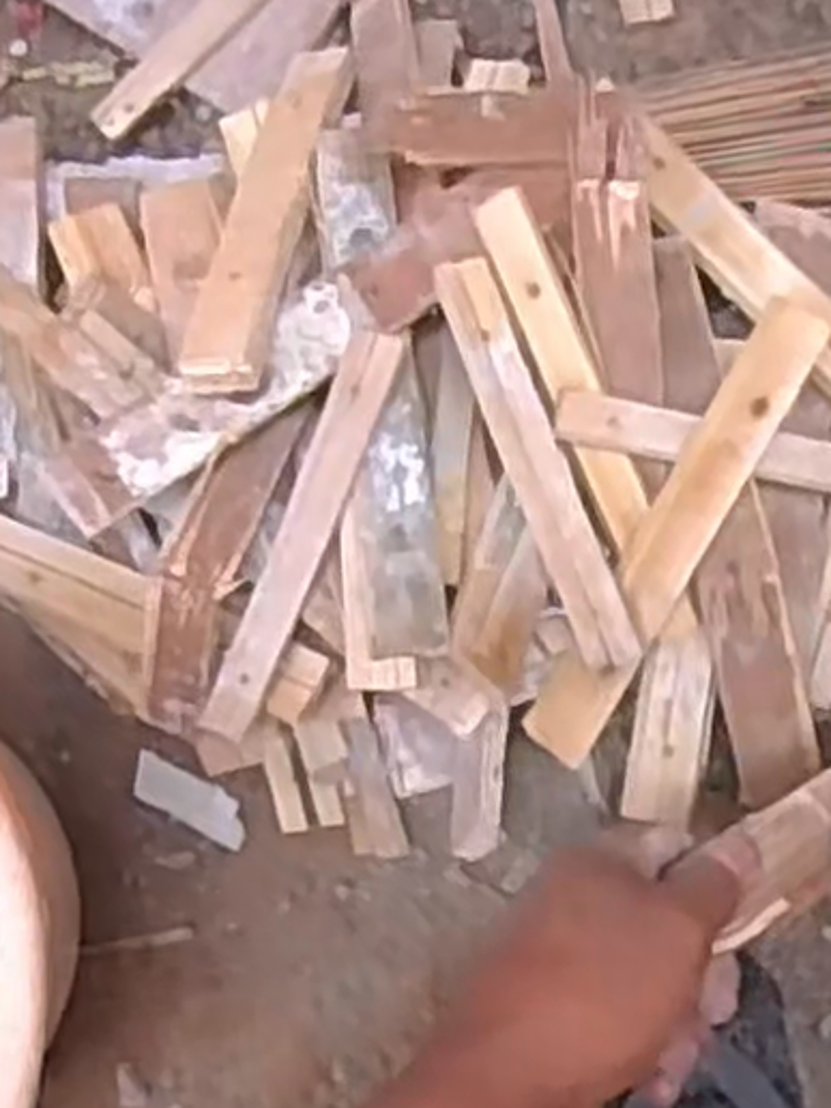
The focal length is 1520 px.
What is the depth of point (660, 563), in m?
0.584
